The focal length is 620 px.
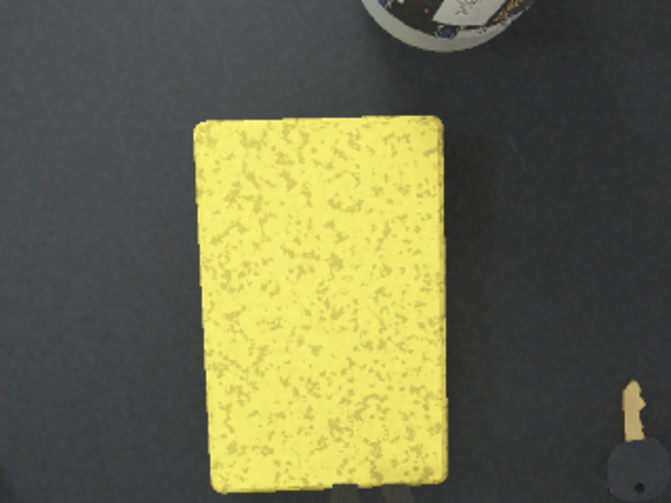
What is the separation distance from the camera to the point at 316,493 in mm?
210

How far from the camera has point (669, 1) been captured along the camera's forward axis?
206 mm

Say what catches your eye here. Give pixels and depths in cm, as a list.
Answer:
- key (634,455): 21.1 cm
- sponge (322,302): 17.1 cm

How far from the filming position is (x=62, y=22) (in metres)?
0.20

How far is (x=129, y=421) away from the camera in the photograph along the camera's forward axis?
0.20 meters

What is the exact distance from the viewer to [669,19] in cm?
20.6

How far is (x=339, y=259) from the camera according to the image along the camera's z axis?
6.72 inches

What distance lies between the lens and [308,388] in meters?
0.17
